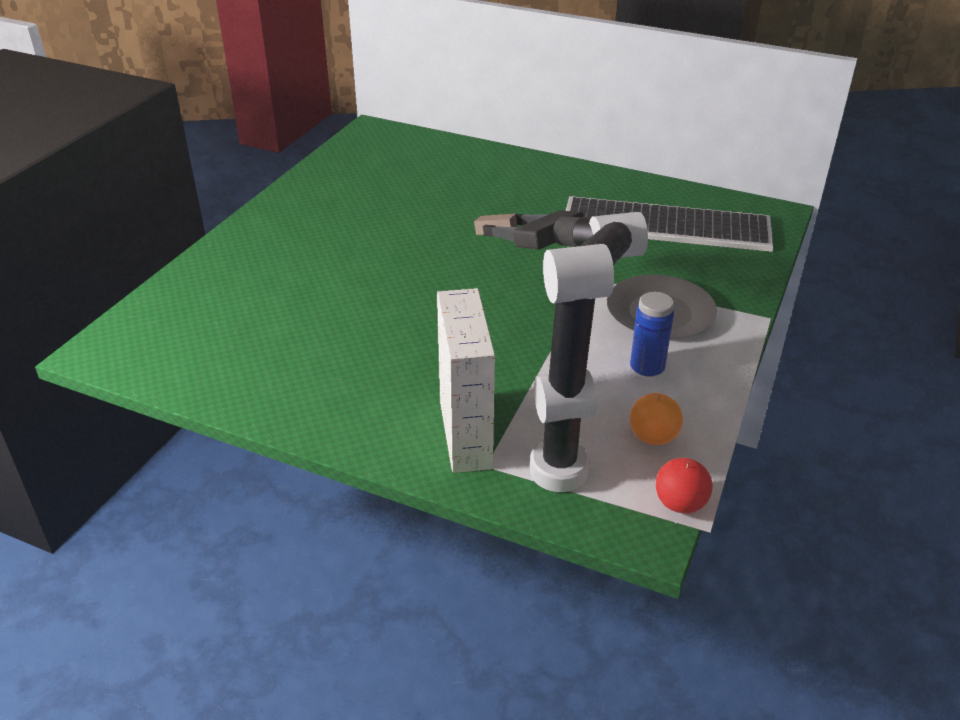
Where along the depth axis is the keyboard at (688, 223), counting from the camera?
Approximately 2.02 m
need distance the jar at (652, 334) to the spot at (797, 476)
Approximately 1.11 m
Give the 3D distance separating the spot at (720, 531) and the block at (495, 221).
Approximately 1.10 m
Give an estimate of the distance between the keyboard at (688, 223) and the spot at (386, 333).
Approximately 0.71 m
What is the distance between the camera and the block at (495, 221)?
Approximately 1.66 m
